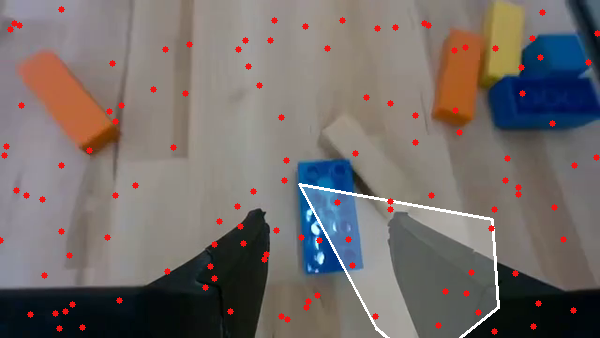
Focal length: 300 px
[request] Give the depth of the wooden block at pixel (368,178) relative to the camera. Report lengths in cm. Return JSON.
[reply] {"answer_cm": 19.1}
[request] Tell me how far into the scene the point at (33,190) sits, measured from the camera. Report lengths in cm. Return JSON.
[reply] {"answer_cm": 18.2}
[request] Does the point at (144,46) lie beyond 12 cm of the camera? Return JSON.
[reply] {"answer": true}
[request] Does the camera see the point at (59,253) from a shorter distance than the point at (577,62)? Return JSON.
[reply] {"answer": true}
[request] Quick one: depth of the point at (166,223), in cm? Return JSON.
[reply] {"answer_cm": 18.3}
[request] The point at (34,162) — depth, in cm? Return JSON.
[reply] {"answer_cm": 18.7}
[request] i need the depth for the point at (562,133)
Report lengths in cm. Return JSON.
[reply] {"answer_cm": 22.4}
